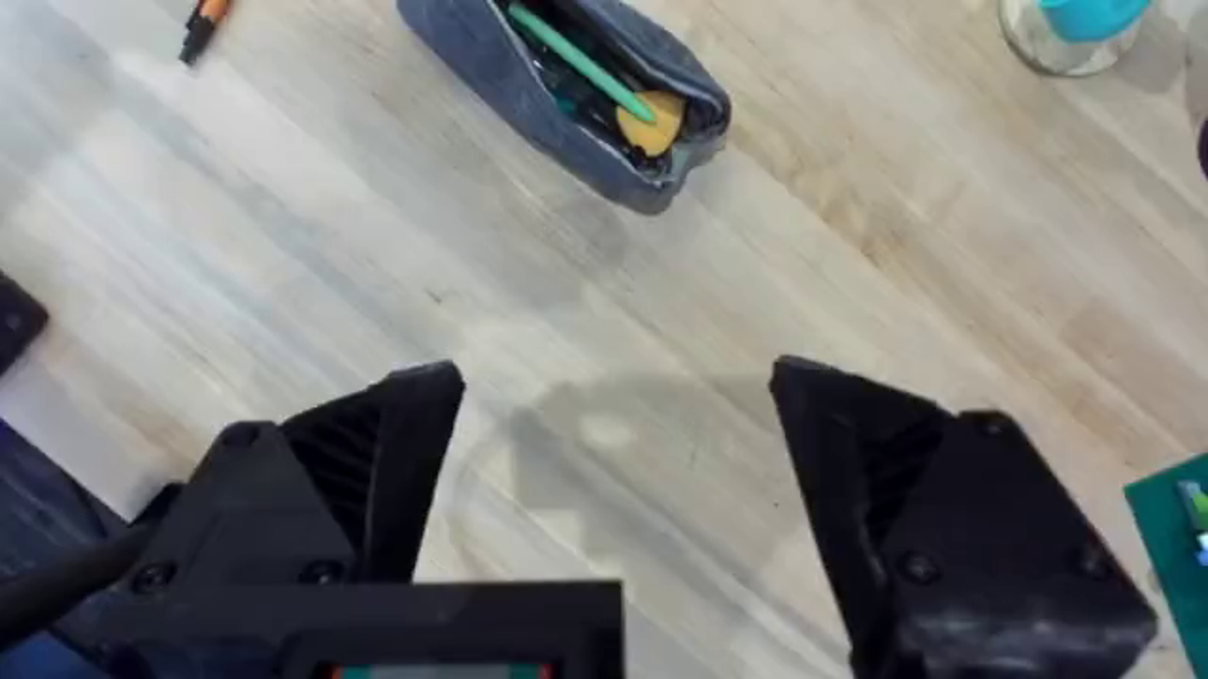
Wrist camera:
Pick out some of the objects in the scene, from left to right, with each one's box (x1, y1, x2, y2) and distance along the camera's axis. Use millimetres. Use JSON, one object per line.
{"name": "black plastic object", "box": [0, 272, 49, 375], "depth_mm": 432}
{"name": "black plastic object", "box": [396, 0, 730, 213], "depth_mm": 412}
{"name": "green pen", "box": [508, 2, 655, 124], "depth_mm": 425}
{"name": "green board", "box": [1125, 455, 1208, 679], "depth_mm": 475}

